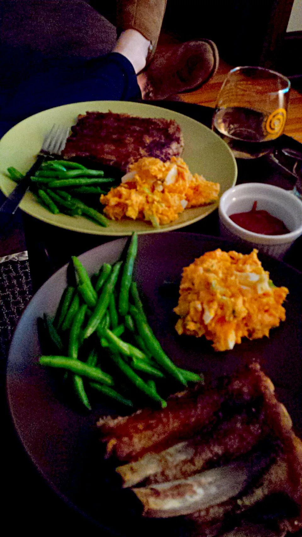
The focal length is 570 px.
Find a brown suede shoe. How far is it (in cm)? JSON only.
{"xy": [178, 69], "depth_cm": 91.2}
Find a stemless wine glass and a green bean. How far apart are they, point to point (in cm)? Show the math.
Stemless wine glass: at (251, 110), depth ≈ 63.2 cm
Green bean: at (126, 276), depth ≈ 51.7 cm
Difference across the image ≈ 22.7 cm
Depth difference = 63.2 - 51.7 = 11.5 cm
Distance = √(difference across the image² + depth difference²) = √(22.7² + 11.5²) = 25.4 cm
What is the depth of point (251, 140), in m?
0.640
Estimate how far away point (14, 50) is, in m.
1.001
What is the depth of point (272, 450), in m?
0.423
